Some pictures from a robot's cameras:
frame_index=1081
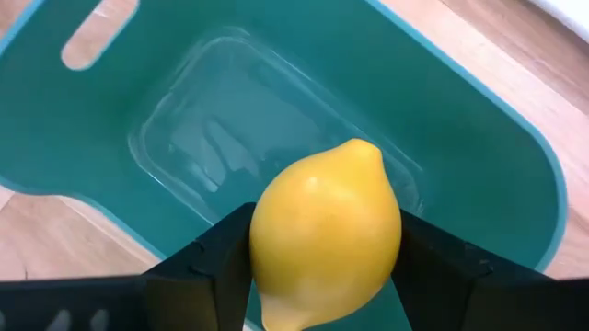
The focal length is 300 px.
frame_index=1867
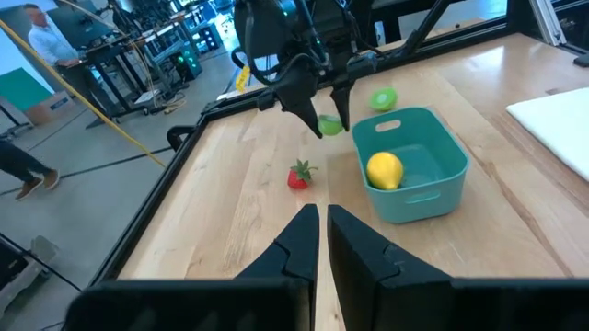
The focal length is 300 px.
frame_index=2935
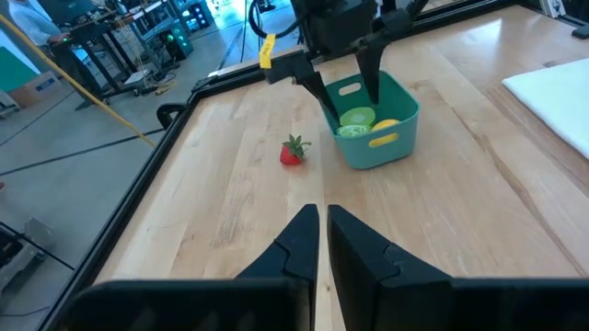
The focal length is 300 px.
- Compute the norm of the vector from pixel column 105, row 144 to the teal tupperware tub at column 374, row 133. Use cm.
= 324.2
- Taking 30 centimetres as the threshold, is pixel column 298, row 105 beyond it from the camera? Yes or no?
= yes
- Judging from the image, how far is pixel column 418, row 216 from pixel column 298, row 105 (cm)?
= 32.5
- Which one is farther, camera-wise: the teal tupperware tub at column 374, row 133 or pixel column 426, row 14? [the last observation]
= pixel column 426, row 14
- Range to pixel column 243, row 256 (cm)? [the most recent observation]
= 32.7
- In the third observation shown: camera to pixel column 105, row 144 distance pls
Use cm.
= 290.6
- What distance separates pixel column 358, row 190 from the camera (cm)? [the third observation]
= 34.8
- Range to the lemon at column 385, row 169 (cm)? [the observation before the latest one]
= 34.6
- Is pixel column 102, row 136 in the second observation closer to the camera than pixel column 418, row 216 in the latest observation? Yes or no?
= no
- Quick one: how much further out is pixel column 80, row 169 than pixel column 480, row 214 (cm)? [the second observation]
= 282.5
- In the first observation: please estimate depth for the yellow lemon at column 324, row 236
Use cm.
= 6.5
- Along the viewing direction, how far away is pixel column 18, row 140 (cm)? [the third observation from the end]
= 8.6
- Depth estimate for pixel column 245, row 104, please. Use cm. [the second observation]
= 73.5
